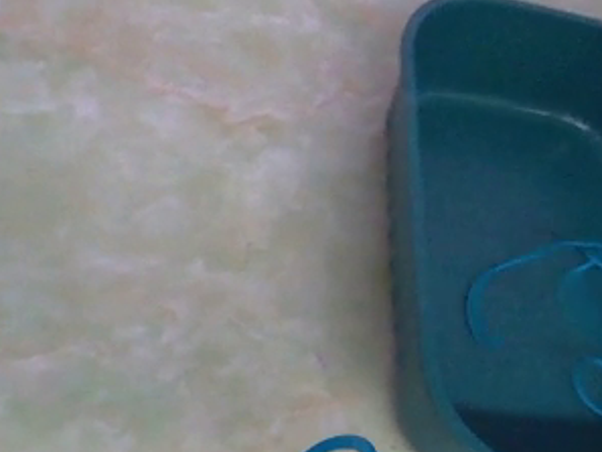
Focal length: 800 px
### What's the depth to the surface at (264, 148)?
about 40.1 centimeters

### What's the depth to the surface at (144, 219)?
about 36.5 centimeters

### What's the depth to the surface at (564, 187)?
about 42.7 centimeters

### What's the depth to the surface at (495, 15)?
about 40.0 centimeters

